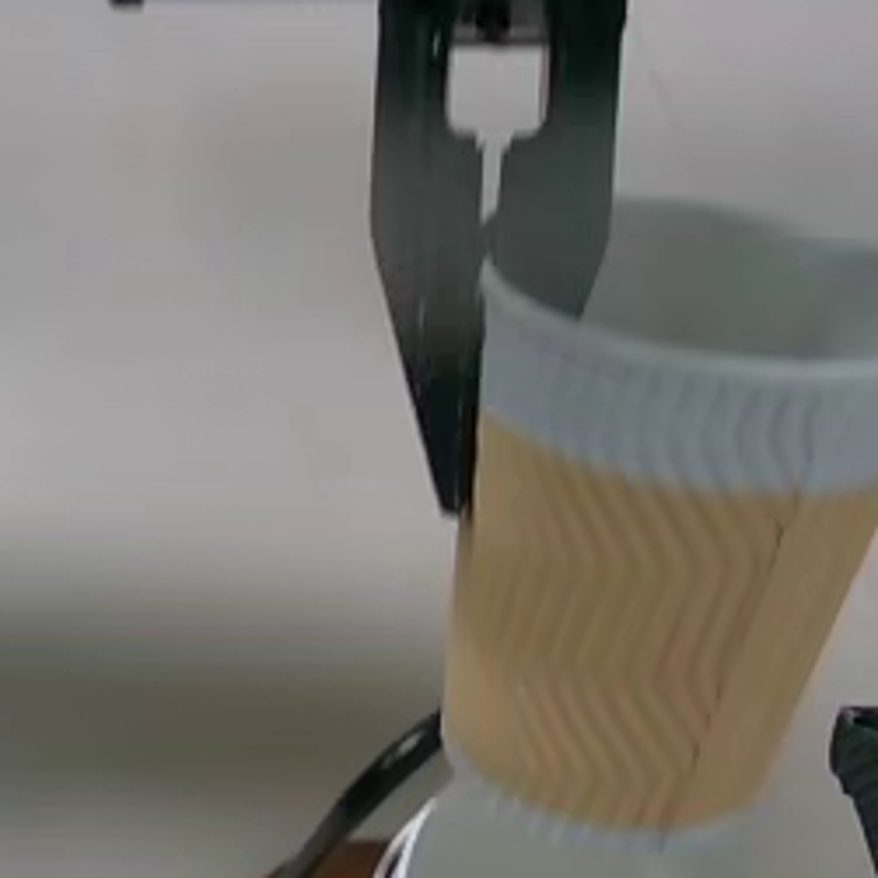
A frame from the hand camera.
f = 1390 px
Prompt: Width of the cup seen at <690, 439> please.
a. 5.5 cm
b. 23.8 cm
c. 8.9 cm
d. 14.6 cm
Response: a.

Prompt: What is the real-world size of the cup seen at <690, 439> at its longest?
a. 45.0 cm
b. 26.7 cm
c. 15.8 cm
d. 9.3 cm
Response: d.

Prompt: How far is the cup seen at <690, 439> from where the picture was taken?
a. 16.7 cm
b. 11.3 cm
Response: a.

